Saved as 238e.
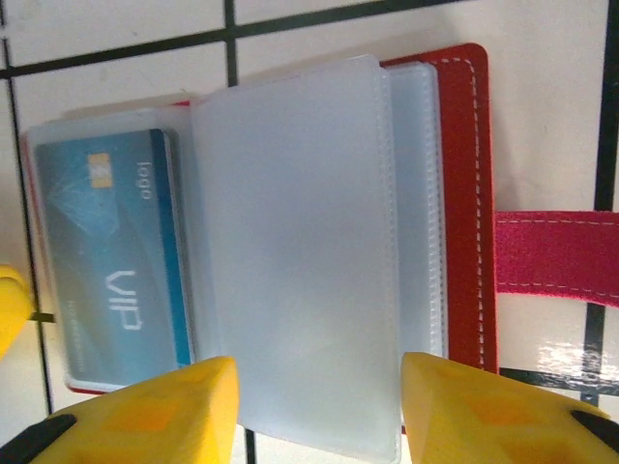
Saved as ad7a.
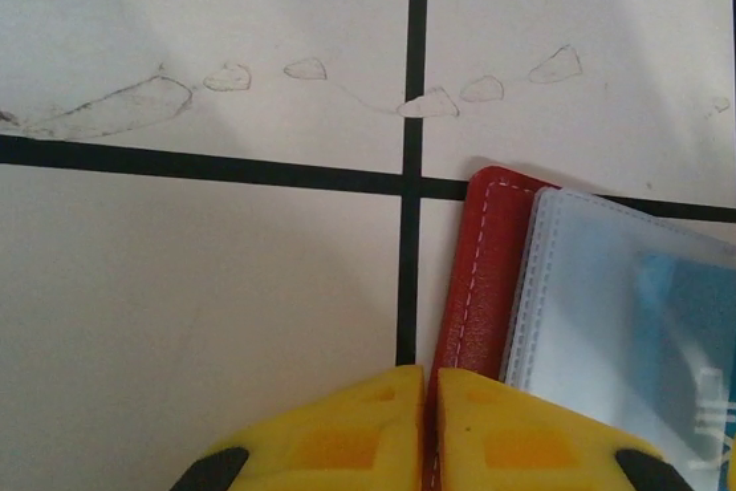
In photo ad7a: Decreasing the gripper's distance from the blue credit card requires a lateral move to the right.
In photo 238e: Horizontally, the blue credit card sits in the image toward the left.
